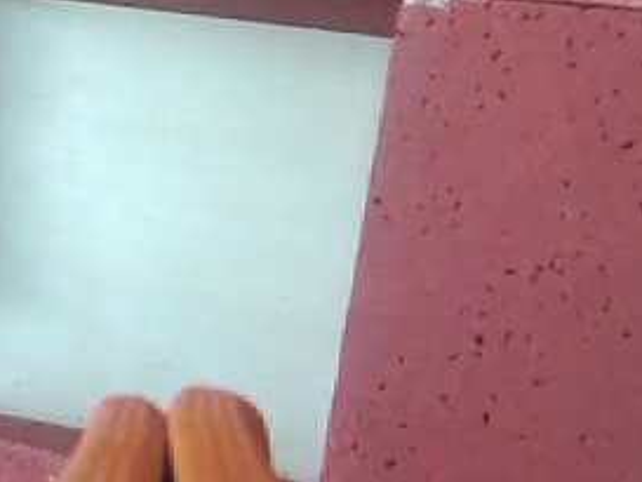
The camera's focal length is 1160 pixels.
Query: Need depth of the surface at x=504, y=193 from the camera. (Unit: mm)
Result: About 253 millimetres.
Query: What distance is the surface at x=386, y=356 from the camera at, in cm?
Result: It's 25.5 centimetres away.
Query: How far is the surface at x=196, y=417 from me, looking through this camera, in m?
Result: It's about 0.110 metres away.
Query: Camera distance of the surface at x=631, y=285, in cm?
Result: I'd estimate 24.7 centimetres.
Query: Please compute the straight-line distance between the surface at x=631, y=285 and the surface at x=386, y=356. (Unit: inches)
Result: Estimated: 2.0 inches.
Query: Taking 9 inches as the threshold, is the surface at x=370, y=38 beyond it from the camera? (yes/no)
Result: yes
